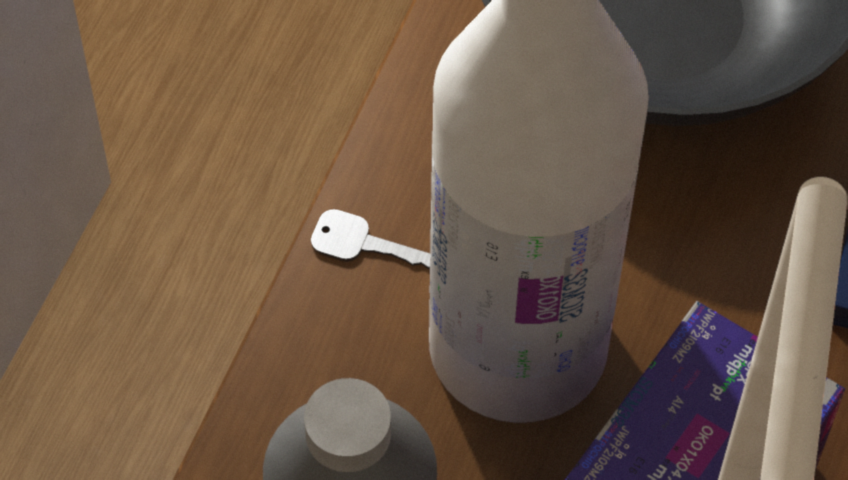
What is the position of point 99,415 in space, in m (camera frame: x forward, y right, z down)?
(1.727, -0.248, 0.134)

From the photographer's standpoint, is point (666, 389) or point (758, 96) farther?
point (758, 96)

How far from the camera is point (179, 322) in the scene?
1.769 m

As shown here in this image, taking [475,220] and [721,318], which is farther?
[721,318]

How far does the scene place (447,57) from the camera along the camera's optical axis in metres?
0.796

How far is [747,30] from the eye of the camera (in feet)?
3.405

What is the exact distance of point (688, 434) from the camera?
85.8cm

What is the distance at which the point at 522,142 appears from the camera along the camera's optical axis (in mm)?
771

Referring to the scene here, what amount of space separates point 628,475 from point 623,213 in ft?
0.327

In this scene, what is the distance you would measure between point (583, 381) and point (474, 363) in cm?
5.1

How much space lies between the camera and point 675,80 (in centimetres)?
102.4

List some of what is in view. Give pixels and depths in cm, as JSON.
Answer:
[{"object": "key", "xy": [357, 240], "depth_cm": 98.0}]

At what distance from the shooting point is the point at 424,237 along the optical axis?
0.985 metres

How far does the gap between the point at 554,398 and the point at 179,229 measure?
0.924m

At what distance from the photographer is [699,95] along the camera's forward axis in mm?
1017

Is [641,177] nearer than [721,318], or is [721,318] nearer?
[721,318]

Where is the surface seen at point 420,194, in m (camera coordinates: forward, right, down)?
(0.996, -0.002, -0.020)
